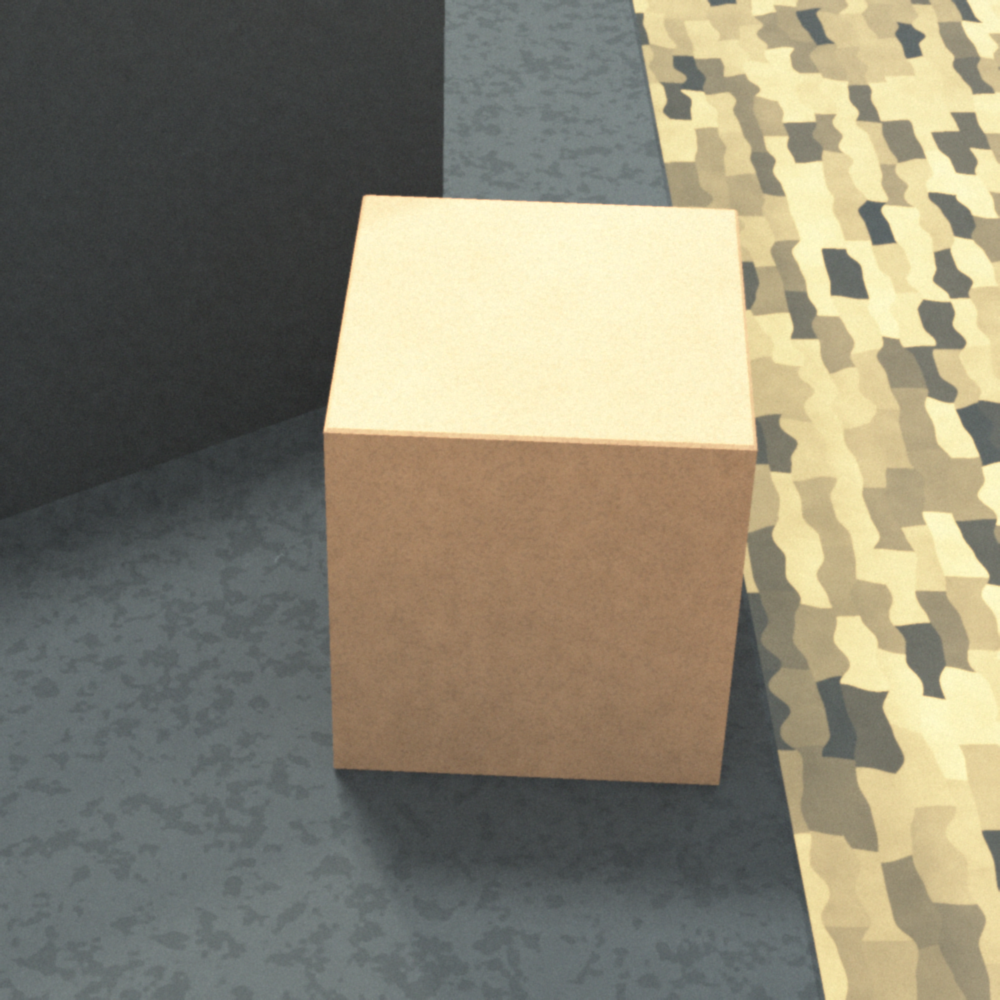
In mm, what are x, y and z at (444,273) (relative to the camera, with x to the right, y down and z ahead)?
(-13, -52, 527)

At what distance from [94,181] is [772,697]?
56.03 inches

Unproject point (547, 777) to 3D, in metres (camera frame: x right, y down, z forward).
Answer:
(0.011, 0.065, 0.538)

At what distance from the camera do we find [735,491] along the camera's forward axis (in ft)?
1.588

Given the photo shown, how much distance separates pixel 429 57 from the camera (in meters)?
0.608

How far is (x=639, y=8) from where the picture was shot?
2.958m

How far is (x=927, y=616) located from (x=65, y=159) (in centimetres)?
154.7

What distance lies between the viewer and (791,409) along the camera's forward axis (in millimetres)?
2263

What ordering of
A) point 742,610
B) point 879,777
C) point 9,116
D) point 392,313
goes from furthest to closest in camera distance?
1. point 879,777
2. point 742,610
3. point 9,116
4. point 392,313

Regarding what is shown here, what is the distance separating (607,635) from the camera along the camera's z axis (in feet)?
1.673

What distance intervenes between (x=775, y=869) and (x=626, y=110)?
0.356m

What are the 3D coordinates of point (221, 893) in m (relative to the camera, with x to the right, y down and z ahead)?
(-0.062, 0.087, 0.508)

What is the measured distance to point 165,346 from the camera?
61.0cm

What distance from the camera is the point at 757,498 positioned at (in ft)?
7.048

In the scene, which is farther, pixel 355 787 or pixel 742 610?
pixel 742 610

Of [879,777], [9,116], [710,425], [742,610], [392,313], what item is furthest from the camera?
[879,777]

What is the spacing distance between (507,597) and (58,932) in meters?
0.122

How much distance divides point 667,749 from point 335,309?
17.5cm

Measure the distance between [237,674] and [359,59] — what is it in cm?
16.3

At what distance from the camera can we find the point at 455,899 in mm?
508

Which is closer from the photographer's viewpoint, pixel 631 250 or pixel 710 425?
pixel 710 425

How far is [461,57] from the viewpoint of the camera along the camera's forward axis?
82.7 cm

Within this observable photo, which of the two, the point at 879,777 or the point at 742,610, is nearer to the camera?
the point at 742,610
